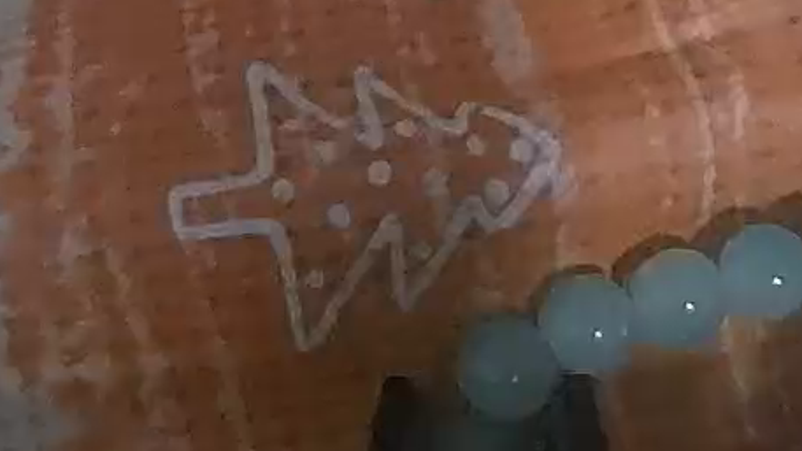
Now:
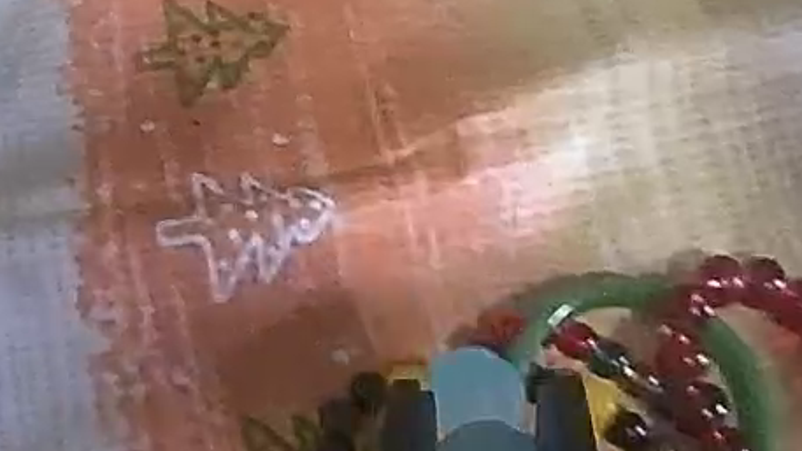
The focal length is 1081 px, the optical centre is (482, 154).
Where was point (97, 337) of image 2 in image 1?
[53, 417]
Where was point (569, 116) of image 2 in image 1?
out of view
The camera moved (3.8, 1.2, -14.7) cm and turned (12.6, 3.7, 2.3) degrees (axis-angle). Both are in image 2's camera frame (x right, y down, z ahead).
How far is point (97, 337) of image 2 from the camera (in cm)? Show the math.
In image 1: (53, 417)
Lens distortion: too large to triangulate
Estimated depth ≈ 24.9 cm
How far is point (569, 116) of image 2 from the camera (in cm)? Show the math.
In image 1: out of view, so can't triangulate
Estimated depth ≈ 28.9 cm
